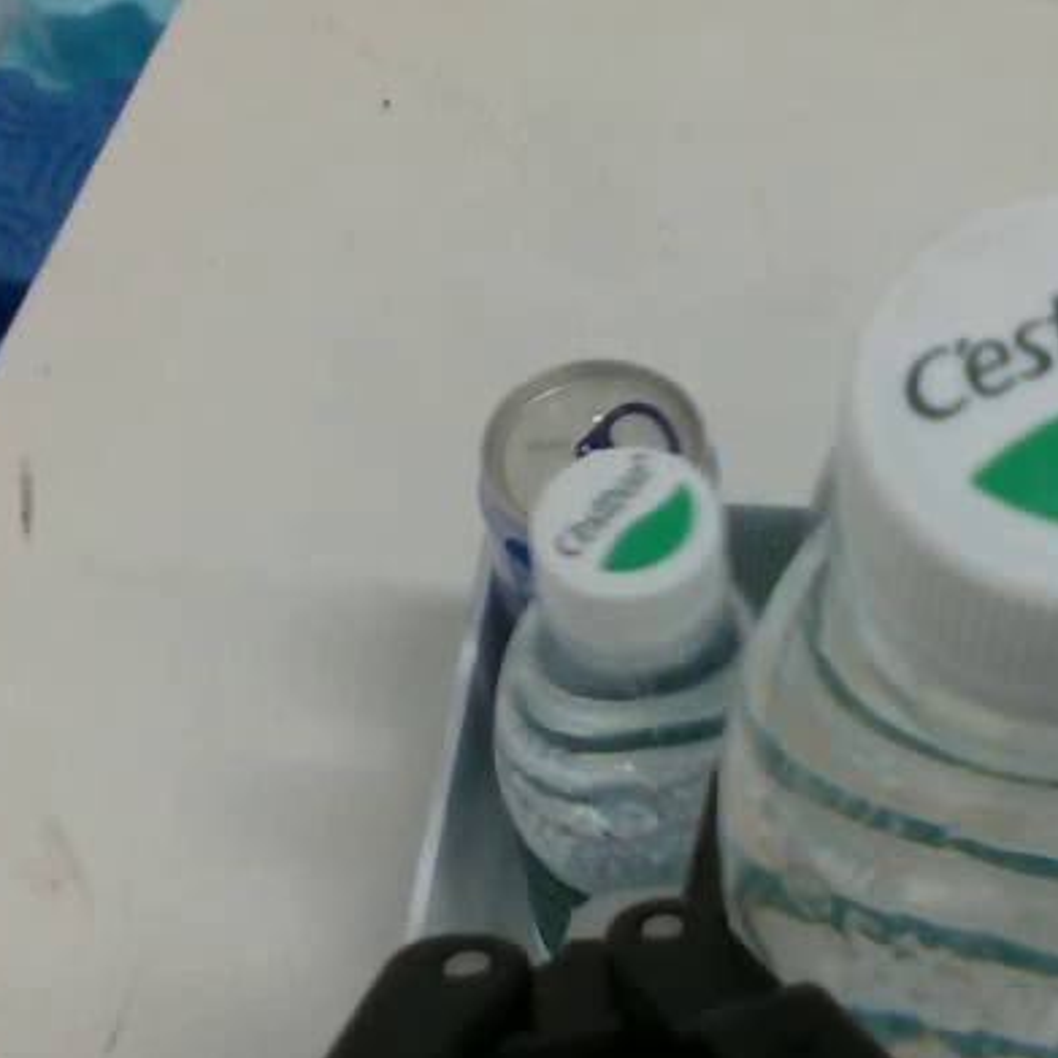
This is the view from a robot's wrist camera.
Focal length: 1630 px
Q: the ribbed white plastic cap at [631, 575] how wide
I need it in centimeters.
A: 3.2
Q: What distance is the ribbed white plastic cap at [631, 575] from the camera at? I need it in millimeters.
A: 266
